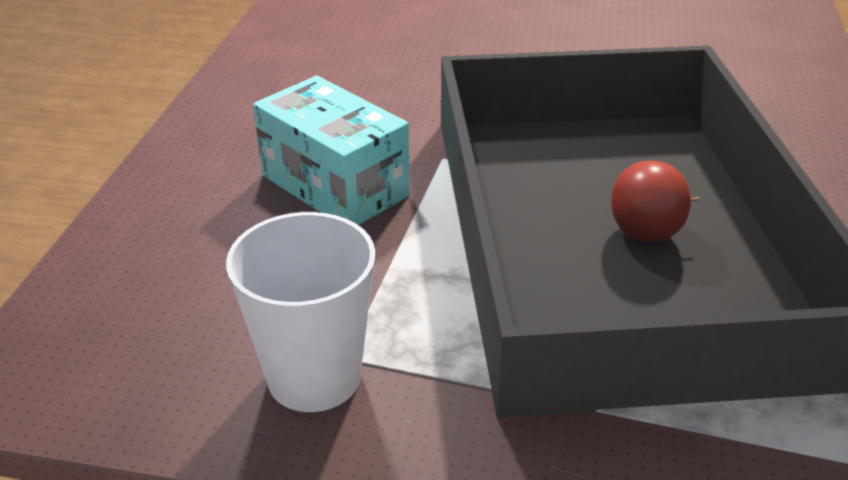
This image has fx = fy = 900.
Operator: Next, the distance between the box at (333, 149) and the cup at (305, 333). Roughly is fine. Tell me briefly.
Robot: 0.22 m or so.
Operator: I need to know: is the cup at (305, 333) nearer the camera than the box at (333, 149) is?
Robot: Yes
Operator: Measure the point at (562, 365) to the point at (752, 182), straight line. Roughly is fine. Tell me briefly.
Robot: Around 0.30 m.
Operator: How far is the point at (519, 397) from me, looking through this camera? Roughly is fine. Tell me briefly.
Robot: It's 0.59 m away.
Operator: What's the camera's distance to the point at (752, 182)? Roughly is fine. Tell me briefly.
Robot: Around 0.77 m.
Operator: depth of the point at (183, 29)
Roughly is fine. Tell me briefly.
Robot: Around 2.90 m.
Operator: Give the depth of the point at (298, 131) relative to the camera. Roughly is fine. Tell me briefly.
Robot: The depth is 0.75 m.
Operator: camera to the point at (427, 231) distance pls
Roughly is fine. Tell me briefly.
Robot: Roughly 0.76 m from the viewpoint.
